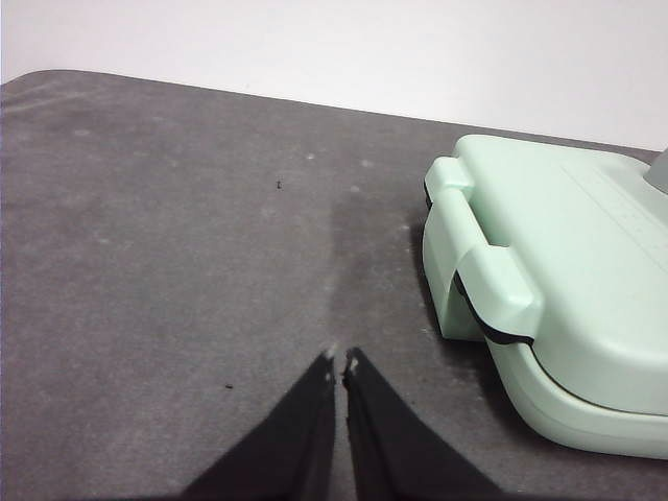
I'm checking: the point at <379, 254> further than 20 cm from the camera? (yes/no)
yes
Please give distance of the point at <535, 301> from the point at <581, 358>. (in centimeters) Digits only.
3.3
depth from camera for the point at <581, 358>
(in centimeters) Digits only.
20.1
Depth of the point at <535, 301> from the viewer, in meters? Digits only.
0.223
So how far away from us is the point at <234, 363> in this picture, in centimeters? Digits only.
26.7
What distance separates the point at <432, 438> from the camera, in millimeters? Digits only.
79
